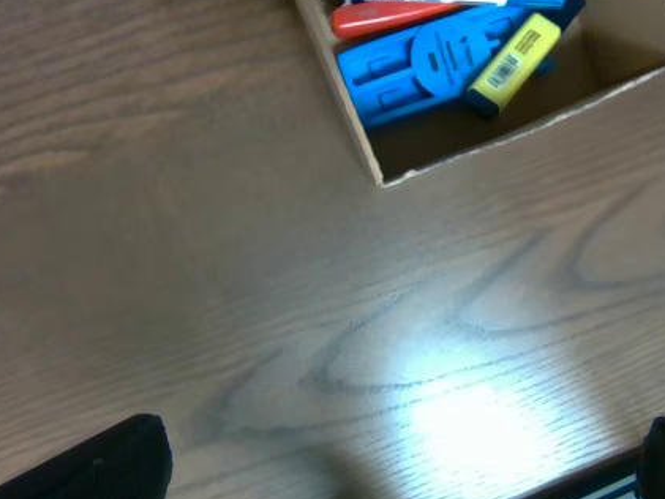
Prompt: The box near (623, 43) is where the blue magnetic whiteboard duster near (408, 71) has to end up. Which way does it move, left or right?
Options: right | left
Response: right

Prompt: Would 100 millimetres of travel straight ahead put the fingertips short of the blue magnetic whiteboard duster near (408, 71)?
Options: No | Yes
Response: Yes

